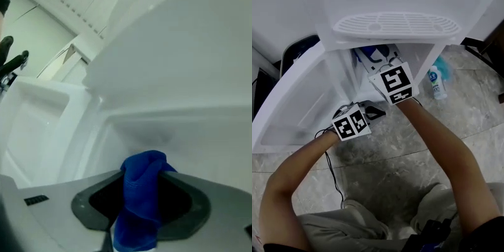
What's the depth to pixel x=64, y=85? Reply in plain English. The distance between the lens and pixel x=64, y=85 is 0.130m.
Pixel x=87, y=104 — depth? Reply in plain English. The camera is separated from pixel x=87, y=104 by 0.119m.
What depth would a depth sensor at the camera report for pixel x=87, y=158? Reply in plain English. The estimated depth of pixel x=87, y=158 from the camera is 0.098m.
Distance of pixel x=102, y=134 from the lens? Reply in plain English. Pixel x=102, y=134 lies at roughly 0.107m from the camera.
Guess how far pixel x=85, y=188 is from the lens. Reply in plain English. From where the picture was taken, pixel x=85, y=188 is about 0.063m away.
